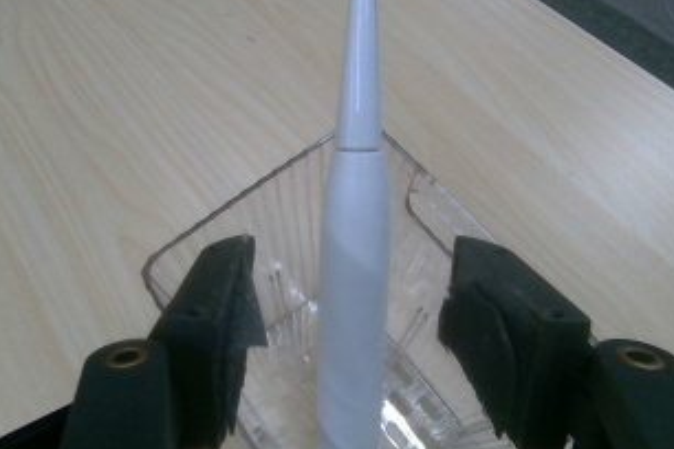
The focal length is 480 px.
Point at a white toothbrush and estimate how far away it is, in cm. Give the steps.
Position in the image: (355, 223)
Endpoints: (323, 239), (389, 240)
Size in pixels = √((389 - 323)² + (240 - 239)²) = 66 px
Physical size ≈ 2.1 cm
Distance = focal length · physical size / size in pixels = 480 · 2.1 / 66 = 15.3 cm
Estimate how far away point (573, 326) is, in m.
0.070
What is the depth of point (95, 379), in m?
0.063
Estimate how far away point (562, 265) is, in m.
0.260
